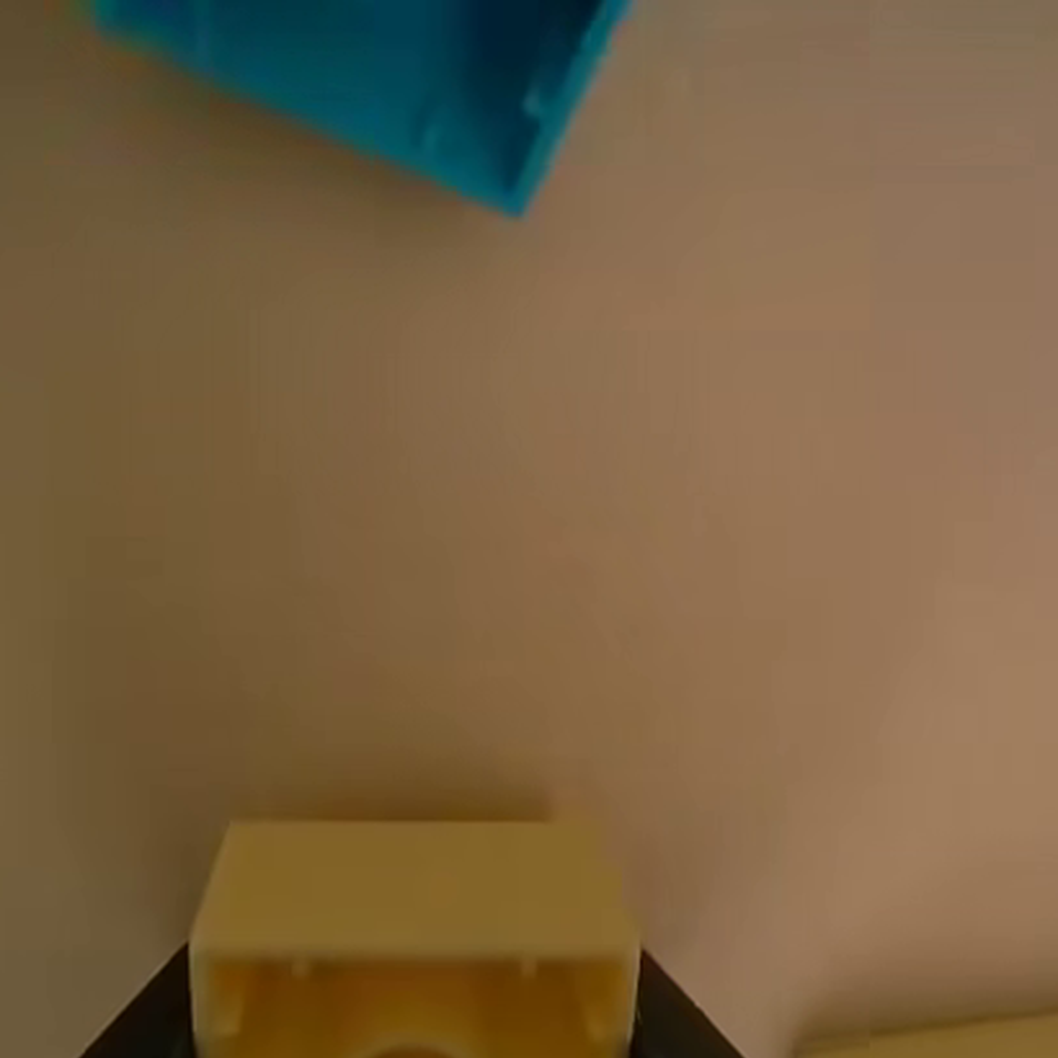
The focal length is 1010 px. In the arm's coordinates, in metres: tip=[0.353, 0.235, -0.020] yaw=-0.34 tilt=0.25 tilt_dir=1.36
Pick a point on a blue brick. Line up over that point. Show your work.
Blue brick: at (388, 78)
Spot straight below the gripper: (401, 994)
Offset right in the image ~ 0.000 m
Offset up in the image ~ 0.075 m
Image right, in the arm's axes = (cos(yaw), sin(yaw)) = (cos(-0.34), sin(-0.34)) = (0.943, -0.333)
Image up, in the arm's axes = (-sin(yaw), cos(yaw)) = (0.333, 0.943)
Move = offset right * image right + offset up * image up = 0.000 * (0.943, -0.333) + 0.075 * (0.333, 0.943) = (0.025, 0.071) m
Goal = tip + move = (0.353, 0.235) + (0.025, 0.071) = (0.378, 0.306) m
Distance to move = sqrt(0.025**2 + 0.071**2) = 0.075 m
Lined up before the move (within 0.02 m)? 0.075 >= 0.02, so no
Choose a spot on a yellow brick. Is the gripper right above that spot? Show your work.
Yellow brick: at (414, 891)
Spot straight below the gripper: (401, 994)
Offset right in the image ~ 0.002 m
Offset up in the image ~ 0.016 m
Image right, in the arm's axes = (cos(yaw), sin(yaw)) = (cos(-0.34), sin(-0.34)) = (0.943, -0.333)
Image up, in the arm's axes = (-sin(yaw), cos(yaw)) = (0.333, 0.943)
Move = offset right * image right + offset up * image up = 0.002 * (0.943, -0.333) + 0.016 * (0.333, 0.943) = (0.007, 0.014) m
Goal = tip + move = (0.353, 0.235) + (0.007, 0.014) = (0.360, 0.249) m
Distance to move = sqrt(0.007**2 + 0.014**2) = 0.016 m
Lined up (within 0.02 m)? 0.016 < 0.02, so yes
